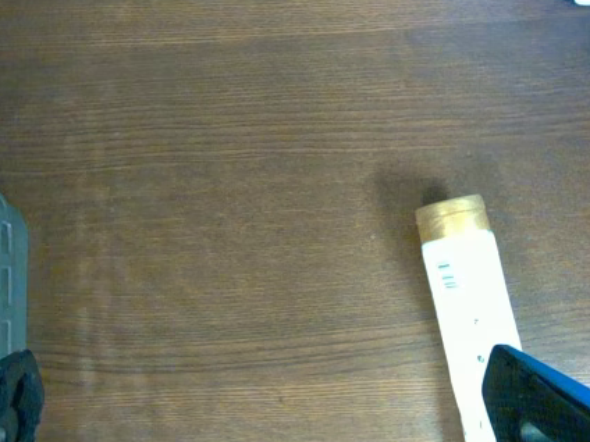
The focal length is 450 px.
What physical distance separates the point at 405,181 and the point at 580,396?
30.0 centimetres

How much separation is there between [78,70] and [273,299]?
25.6 cm

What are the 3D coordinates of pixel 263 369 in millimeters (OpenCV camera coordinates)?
(-24, 112, 343)

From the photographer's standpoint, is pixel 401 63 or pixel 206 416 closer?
pixel 206 416

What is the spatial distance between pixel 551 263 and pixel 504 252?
0.121 feet

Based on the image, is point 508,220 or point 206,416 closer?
point 206,416

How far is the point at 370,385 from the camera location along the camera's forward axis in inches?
13.51

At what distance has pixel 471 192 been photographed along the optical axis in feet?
1.20

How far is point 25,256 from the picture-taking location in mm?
343

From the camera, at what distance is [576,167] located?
37.2 cm

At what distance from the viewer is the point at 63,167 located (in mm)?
361

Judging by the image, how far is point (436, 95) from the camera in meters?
0.38

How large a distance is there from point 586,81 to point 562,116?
0.123 feet

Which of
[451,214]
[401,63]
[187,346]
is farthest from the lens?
[401,63]

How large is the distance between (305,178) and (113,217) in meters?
0.16

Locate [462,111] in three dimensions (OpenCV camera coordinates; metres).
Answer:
(0.136, -0.090, 0.377)

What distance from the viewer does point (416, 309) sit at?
0.35 metres

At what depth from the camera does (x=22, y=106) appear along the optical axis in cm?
36.8

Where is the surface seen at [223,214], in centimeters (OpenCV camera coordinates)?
(-5.8, -0.5, 35.9)

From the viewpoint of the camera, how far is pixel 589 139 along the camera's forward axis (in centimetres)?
37.6

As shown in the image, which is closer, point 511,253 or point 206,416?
point 206,416

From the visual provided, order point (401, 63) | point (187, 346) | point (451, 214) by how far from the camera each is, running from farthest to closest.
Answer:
point (401, 63)
point (187, 346)
point (451, 214)

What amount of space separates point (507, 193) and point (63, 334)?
36.6 cm
